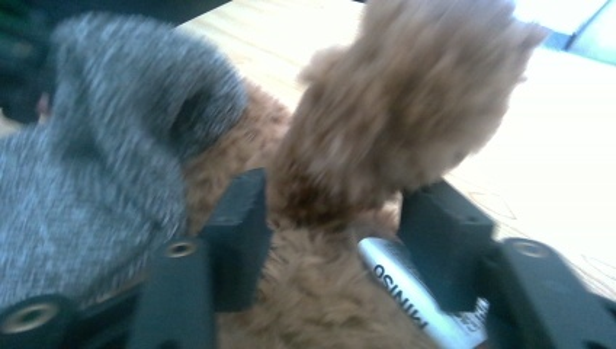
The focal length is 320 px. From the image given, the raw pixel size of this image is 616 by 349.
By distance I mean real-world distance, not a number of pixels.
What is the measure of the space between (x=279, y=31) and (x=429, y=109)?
379 mm

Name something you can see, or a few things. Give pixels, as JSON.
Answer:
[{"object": "white label", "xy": [407, 290]}, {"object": "knit", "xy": [93, 146]}]

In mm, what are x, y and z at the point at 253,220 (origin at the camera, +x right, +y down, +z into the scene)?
(-14, 12, 80)

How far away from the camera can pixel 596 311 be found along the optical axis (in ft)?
0.167

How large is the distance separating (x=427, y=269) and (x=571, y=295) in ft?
0.101

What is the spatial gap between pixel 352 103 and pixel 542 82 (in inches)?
11.75

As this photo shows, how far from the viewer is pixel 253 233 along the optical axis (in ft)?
0.263

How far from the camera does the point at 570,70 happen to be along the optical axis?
0.974 feet

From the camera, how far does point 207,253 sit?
0.220 feet

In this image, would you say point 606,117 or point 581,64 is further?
point 581,64

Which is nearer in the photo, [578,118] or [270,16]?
[578,118]

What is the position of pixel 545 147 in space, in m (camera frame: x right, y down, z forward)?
(0.182, -0.020, 0.240)

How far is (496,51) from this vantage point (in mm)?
74

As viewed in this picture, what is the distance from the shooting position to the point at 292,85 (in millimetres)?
327

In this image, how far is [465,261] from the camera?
72 mm

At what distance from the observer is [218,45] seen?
15.86 inches

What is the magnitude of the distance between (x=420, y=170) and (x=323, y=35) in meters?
0.350

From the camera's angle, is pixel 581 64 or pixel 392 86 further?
pixel 581 64
